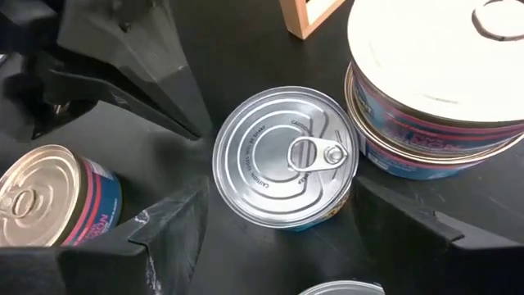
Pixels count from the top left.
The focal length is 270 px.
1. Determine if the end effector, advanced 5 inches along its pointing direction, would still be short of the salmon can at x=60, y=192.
No.
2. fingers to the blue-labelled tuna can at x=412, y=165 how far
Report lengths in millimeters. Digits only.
71
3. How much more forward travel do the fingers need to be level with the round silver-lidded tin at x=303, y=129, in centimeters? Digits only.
4.4
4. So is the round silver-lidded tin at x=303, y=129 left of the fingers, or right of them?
right
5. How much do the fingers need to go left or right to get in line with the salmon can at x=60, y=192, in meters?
left 0.150
